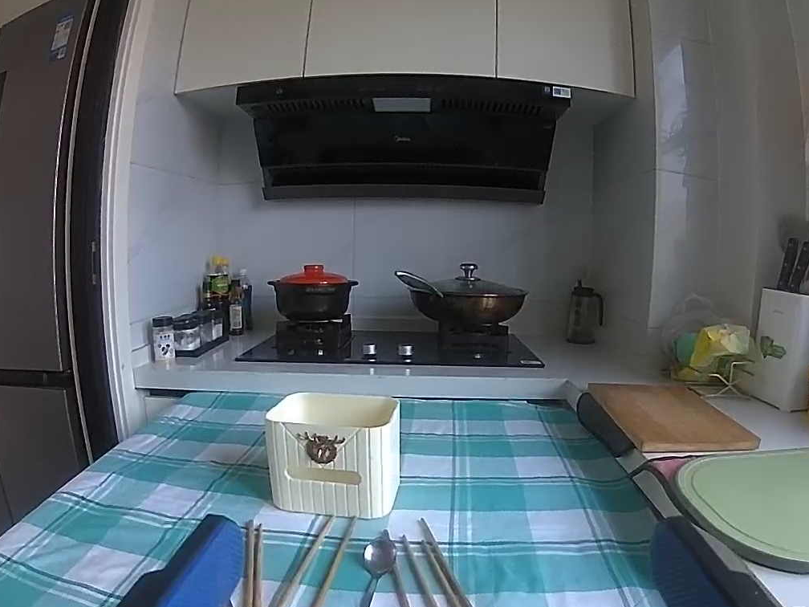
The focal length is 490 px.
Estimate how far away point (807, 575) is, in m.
0.35
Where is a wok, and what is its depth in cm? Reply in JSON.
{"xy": [466, 299], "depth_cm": 120.9}
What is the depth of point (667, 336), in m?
1.10
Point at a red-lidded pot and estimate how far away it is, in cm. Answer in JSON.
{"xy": [314, 295], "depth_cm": 125.7}
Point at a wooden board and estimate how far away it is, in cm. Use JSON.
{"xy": [671, 419], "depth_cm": 74.6}
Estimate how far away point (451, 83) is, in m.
1.10
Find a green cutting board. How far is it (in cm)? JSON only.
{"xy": [783, 507], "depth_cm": 45.9}
